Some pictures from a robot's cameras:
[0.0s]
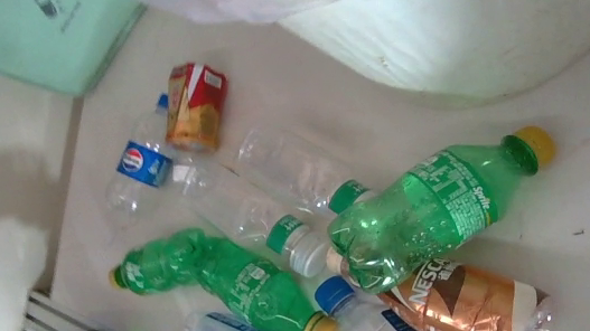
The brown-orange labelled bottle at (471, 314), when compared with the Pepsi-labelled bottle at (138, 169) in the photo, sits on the right.
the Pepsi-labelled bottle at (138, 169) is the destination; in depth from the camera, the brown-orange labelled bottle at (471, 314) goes farther
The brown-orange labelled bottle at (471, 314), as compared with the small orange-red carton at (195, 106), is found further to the right in the image.
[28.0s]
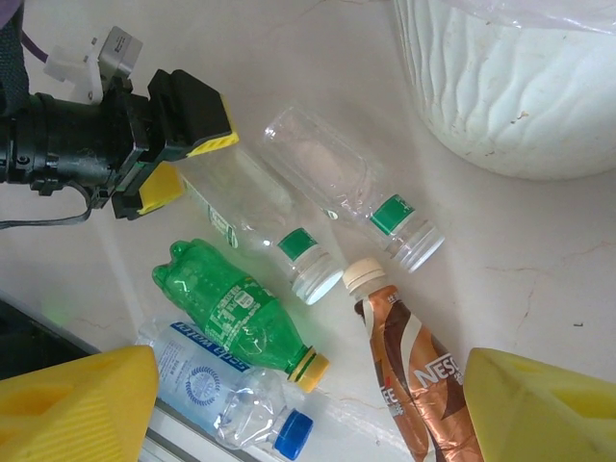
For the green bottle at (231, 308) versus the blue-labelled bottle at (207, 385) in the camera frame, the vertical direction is up.
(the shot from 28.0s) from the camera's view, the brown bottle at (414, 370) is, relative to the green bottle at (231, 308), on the right.
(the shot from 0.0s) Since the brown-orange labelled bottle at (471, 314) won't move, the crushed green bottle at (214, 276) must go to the right in the image to meet it.
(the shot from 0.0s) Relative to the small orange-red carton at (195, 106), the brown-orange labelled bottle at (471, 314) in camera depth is closer.
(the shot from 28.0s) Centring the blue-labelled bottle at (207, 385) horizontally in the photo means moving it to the right.
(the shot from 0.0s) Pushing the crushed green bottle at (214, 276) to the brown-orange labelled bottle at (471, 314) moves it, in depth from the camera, closer
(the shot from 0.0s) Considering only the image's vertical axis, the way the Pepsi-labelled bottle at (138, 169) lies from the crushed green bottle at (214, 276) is up.
